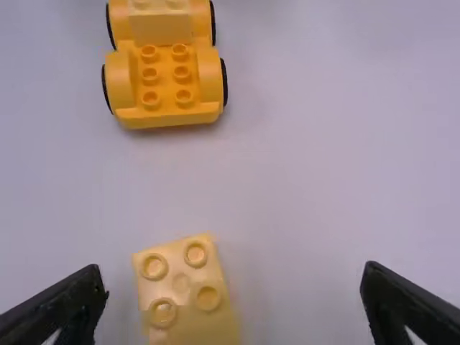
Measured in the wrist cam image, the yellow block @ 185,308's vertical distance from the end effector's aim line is 0.7 in down.
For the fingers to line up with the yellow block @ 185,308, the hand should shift 0.7 in to the left.
